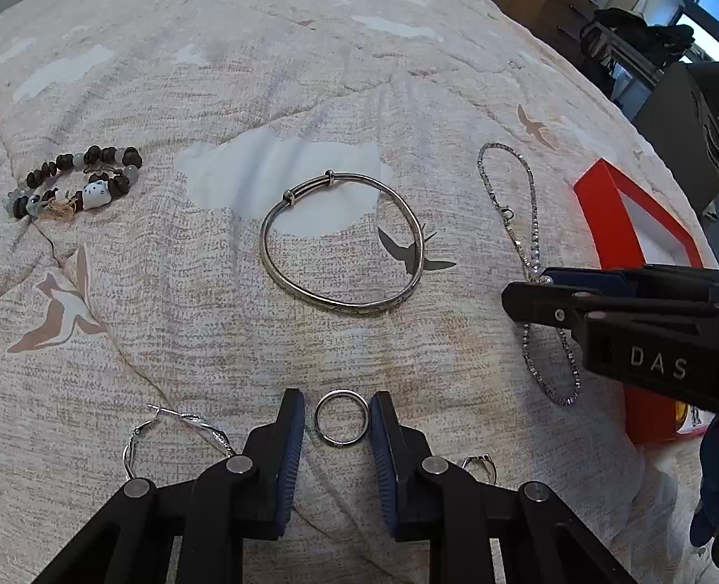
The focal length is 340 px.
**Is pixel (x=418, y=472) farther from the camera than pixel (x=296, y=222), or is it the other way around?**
Pixel (x=296, y=222).

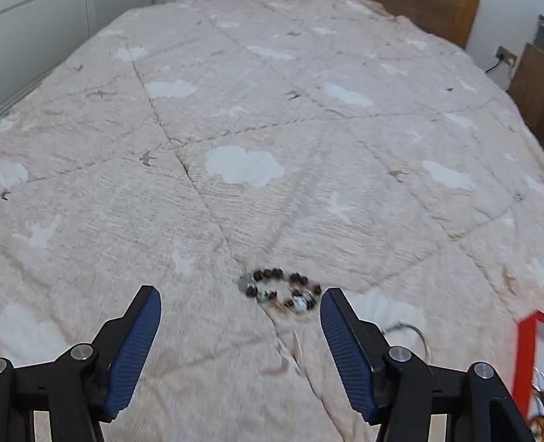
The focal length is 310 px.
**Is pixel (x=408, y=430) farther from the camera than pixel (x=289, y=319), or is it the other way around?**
Pixel (x=289, y=319).

